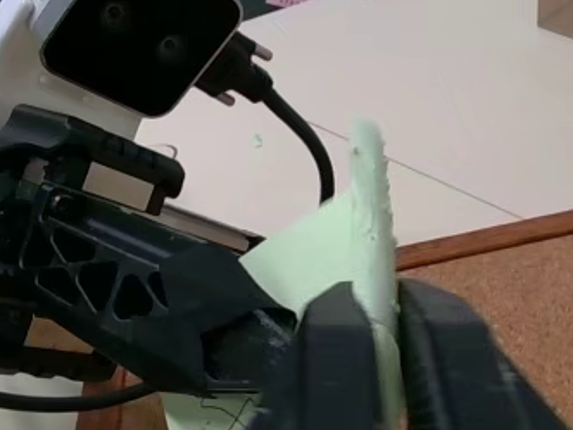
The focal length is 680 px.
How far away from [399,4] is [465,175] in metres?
0.421

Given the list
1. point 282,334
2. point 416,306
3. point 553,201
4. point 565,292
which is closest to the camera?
point 416,306

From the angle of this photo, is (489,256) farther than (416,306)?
Yes

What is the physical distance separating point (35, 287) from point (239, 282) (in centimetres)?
5.1

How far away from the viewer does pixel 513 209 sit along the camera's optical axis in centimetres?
37.4

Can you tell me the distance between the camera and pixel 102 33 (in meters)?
0.168

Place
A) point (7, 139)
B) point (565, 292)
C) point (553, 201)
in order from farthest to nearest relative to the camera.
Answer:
1. point (553, 201)
2. point (565, 292)
3. point (7, 139)

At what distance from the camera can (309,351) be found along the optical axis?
0.244ft

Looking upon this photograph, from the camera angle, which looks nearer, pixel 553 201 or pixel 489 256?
pixel 489 256

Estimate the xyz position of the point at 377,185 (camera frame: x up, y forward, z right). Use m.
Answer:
(0.005, 0.112, 0.015)

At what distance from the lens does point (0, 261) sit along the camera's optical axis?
15.0 cm

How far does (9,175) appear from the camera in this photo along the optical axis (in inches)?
6.40

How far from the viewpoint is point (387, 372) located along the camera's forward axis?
8.3 cm

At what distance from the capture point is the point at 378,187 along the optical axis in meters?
0.112

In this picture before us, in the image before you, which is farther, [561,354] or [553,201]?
[553,201]

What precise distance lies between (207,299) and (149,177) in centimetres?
6.8

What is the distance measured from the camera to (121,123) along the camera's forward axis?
190 mm

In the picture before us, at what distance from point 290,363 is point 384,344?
16mm

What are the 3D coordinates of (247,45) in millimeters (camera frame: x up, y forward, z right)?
(54, 219, -12)

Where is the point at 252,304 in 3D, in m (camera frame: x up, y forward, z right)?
(-0.015, 0.111, -0.005)

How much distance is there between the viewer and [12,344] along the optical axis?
0.155 metres

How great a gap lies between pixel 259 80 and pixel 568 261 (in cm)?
18.1

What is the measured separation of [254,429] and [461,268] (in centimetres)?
27.4
